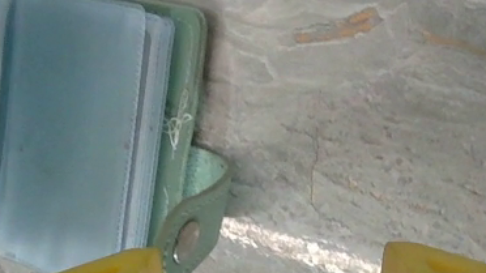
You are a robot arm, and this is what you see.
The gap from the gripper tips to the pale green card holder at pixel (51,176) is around 107 mm.
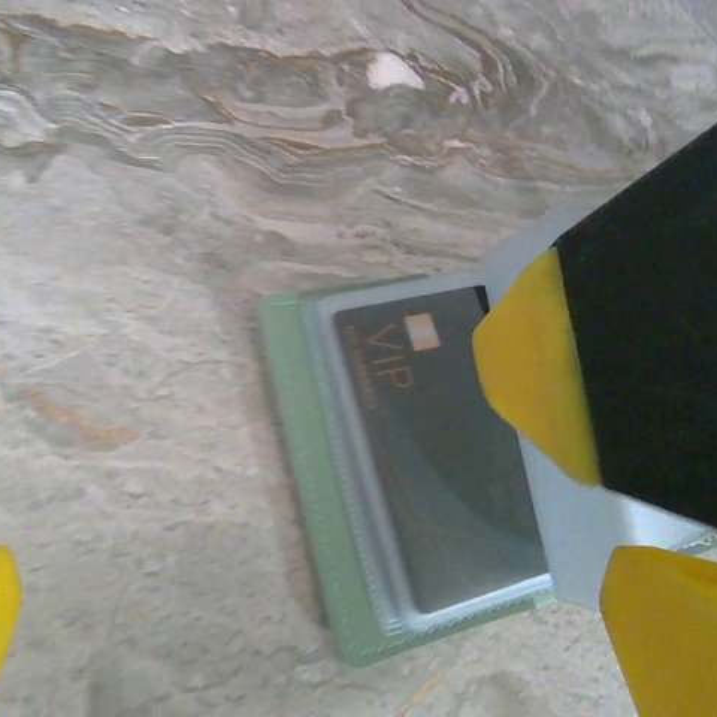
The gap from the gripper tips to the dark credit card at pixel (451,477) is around 81 mm.
